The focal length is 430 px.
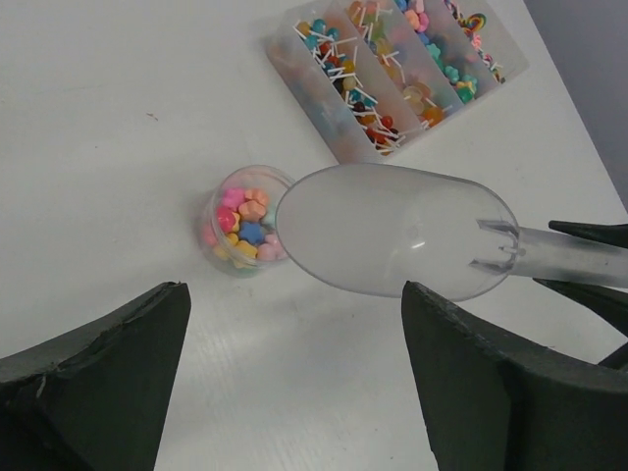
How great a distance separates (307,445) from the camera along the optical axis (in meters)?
0.358

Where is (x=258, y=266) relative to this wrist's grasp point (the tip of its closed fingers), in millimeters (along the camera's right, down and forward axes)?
(-37, 5, 189)

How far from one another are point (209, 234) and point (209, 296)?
5.4 cm

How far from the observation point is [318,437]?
14.33 inches

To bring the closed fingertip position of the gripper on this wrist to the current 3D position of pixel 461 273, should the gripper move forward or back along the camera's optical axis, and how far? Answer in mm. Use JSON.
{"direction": "forward", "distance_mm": 48}

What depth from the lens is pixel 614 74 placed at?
0.653 meters

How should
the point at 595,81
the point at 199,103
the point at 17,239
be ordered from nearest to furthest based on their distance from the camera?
the point at 17,239 → the point at 199,103 → the point at 595,81

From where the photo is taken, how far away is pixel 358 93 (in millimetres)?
453

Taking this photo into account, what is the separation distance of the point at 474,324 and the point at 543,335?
0.473 m

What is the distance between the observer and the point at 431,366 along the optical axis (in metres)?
0.116

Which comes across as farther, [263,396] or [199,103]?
[199,103]

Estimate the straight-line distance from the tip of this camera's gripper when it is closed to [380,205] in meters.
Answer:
0.063

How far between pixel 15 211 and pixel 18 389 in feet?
1.048

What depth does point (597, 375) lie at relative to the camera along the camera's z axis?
0.071 metres

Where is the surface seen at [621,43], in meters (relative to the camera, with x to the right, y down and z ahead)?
(0.452, -0.282, 0.639)

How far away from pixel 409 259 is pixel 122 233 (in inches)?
9.90

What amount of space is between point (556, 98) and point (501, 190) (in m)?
0.221

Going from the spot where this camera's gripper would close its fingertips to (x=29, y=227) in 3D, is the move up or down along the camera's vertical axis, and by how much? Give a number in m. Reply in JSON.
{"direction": "up", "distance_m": 0.026}

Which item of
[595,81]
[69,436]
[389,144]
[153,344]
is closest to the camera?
[69,436]

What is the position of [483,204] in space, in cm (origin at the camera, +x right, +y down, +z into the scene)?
(7.9, -1.4, 20.1)

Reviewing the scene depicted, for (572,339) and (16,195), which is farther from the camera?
(572,339)

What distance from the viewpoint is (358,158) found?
1.388ft

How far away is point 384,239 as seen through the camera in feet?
0.615

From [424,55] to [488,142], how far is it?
152 millimetres

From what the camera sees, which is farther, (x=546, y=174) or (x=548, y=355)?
(x=546, y=174)

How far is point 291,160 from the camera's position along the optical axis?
427 millimetres

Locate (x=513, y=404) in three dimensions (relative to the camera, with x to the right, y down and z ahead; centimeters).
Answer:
(3.4, 2.9, 7.2)
